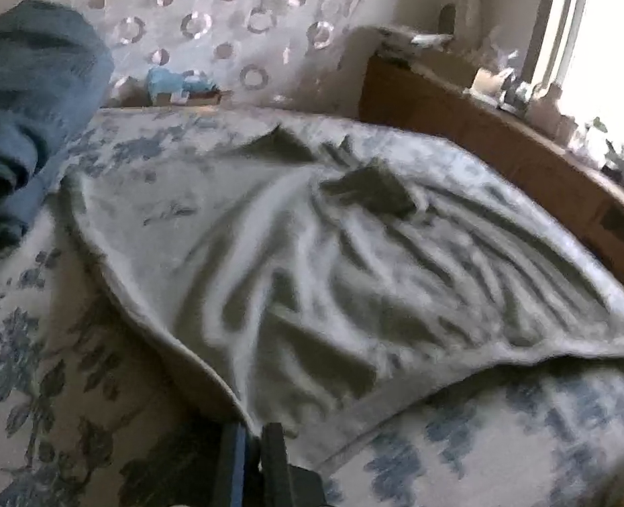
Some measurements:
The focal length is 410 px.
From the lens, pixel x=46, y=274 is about 18.7 centimetres away.
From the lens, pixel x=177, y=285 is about 19.9 centimetres away.
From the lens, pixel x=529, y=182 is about 142.7 centimetres away.
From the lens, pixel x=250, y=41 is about 188.6 centimetres away.
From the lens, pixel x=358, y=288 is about 22.3 centimetres away.
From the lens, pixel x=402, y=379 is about 17.0 centimetres away.
